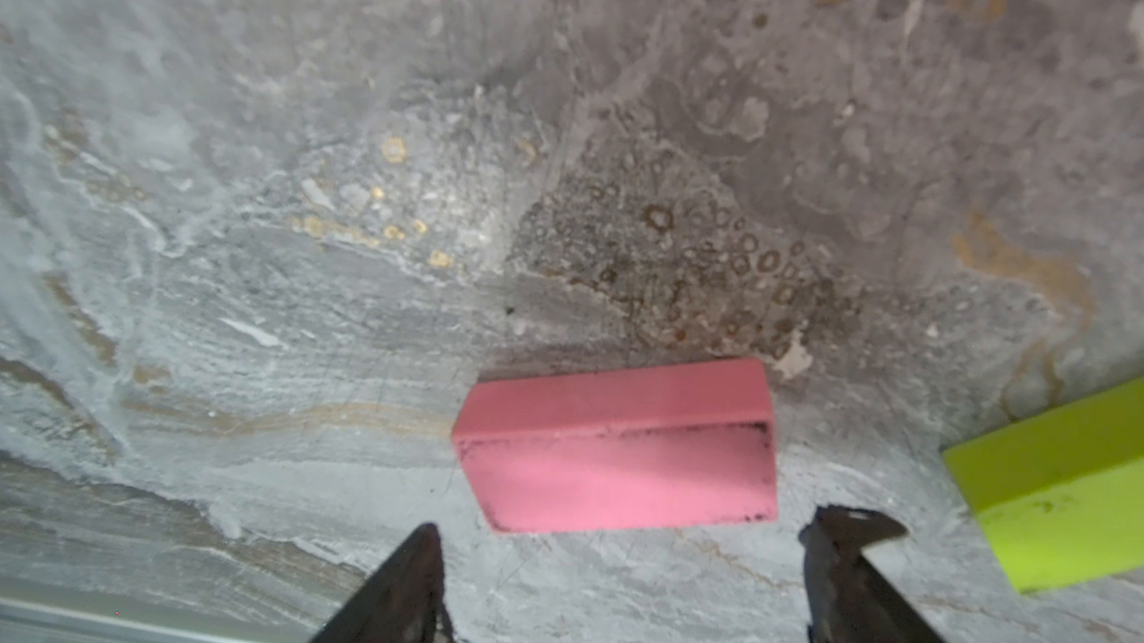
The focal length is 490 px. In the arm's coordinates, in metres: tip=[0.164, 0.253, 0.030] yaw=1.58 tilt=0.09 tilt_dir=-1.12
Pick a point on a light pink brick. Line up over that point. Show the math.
Light pink brick: at (618, 447)
Spot straight below the gripper: (633, 531)
Error right in the image ≈ -0.003 m
Error up in the image ≈ 0.022 m
Image right, in the arm's axes = (cos(yaw), sin(yaw)) = (cos(1.58), sin(1.58)) = (-0.009, 1.000)
Image up, in the arm's axes = (-sin(yaw), cos(yaw)) = (-1.000, -0.009)
Move = error right × image right + error up × image up = -0.003 × (-0.009, 1.000) + 0.022 × (-1.000, -0.009) = (-0.022, -0.003) m
New position = tip + move = (0.164, 0.253) + (-0.022, -0.003) = (0.142, 0.250) m
Distance to move = √((-0.022)² + (-0.003)²) = 0.022 m
Lined up before the move (within 0.02 m)? 0.022 ≥ 0.02, so no
